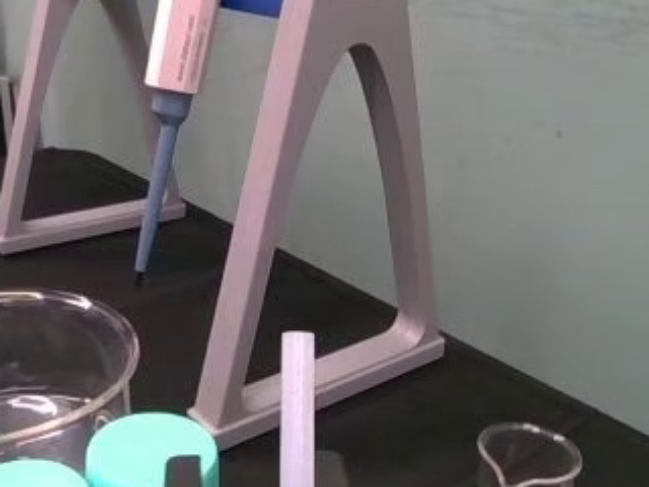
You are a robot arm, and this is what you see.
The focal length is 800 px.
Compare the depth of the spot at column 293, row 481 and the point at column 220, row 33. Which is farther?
the point at column 220, row 33

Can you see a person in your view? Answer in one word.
No

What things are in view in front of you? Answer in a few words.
Pipette, grey stand, glass containers, teal lids, pale stick

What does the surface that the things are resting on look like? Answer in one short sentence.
They are resting on a flat black surface.

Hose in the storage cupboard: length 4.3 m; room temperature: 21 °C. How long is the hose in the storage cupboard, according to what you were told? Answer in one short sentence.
The hose in the storage cupboard is 4.3 m long.

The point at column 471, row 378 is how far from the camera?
47.5 cm

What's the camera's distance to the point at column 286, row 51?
35.7 cm

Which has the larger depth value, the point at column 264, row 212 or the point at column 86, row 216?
the point at column 86, row 216

